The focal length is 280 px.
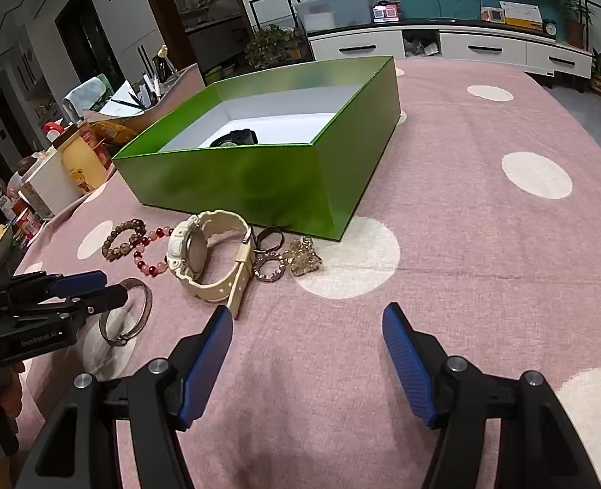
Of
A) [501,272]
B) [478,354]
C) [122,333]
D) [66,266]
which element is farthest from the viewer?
[66,266]

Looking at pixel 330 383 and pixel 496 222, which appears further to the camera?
pixel 496 222

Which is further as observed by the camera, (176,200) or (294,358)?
(176,200)

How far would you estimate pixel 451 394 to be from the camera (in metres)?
0.064

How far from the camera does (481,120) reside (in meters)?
0.247

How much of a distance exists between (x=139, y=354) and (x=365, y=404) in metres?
0.156

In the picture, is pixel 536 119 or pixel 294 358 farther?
pixel 536 119

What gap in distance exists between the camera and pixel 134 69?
2.241 m

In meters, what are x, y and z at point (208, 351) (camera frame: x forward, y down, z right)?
(0.091, 0.038, -0.032)

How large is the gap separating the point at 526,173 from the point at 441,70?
0.320 meters

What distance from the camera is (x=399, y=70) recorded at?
16.21 inches

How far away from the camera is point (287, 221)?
200 millimetres

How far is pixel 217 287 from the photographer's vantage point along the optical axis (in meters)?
0.172

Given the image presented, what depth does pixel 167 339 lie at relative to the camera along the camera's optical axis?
0.569 feet

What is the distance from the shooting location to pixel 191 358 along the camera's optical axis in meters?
0.083

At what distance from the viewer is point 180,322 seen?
0.181 m

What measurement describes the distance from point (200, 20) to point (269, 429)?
452.4 centimetres

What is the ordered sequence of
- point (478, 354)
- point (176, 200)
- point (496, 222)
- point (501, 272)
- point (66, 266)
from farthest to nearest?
point (66, 266) > point (176, 200) > point (496, 222) > point (501, 272) > point (478, 354)

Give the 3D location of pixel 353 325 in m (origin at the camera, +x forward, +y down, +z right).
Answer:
(0.148, 0.044, 0.028)

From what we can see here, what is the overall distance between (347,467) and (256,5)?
2.441 meters

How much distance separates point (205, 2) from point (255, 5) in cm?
233.7

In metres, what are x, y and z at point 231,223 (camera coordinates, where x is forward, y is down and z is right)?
(0.211, -0.016, -0.052)

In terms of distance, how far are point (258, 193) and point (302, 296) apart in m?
0.075
